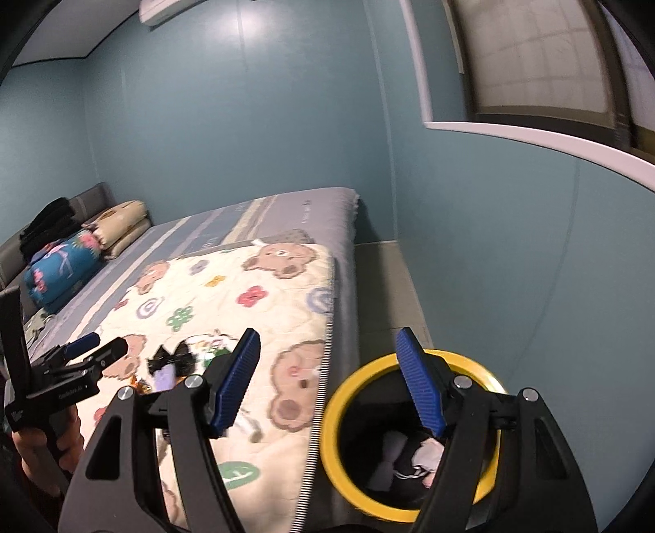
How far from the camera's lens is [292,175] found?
1.67m

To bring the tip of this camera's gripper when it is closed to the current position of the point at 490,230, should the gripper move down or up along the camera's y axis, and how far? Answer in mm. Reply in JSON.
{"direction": "up", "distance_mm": 112}

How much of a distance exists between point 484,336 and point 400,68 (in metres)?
1.09

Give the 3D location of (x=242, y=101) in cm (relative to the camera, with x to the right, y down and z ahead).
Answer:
(-60.0, -113.3, 138.7)

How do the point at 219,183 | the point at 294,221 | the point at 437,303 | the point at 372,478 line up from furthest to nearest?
the point at 219,183, the point at 294,221, the point at 437,303, the point at 372,478

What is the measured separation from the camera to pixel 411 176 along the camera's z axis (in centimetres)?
111.6

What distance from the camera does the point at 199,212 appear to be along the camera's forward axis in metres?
1.84

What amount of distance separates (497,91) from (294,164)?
4.520ft

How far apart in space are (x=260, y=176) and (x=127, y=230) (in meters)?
1.20

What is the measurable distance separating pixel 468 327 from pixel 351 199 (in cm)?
109.7

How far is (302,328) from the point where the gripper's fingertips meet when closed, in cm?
39.8

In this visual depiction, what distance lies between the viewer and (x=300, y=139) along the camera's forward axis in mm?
1533

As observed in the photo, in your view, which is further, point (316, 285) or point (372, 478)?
point (316, 285)

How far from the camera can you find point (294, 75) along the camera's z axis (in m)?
1.29

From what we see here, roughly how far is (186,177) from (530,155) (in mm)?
2093

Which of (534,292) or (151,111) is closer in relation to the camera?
(534,292)

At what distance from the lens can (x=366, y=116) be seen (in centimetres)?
142.4

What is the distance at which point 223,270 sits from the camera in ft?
2.51

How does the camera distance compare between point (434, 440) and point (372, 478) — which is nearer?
point (372, 478)

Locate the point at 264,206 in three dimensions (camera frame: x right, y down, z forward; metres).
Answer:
(-0.413, -0.379, 1.535)

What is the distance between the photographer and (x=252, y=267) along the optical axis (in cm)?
74.2

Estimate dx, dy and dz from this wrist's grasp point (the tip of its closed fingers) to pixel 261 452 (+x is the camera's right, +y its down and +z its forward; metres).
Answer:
(-0.101, 0.238, 0.155)

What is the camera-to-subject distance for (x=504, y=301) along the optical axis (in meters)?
0.41

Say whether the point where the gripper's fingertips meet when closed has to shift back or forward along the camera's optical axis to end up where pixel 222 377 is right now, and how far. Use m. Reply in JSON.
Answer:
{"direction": "back", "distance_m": 0.042}

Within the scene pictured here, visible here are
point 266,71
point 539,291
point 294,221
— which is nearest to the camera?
point 539,291

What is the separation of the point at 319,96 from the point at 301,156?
435 millimetres

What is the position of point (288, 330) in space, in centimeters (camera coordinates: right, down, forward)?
(-8.4, 13.4, 50.9)
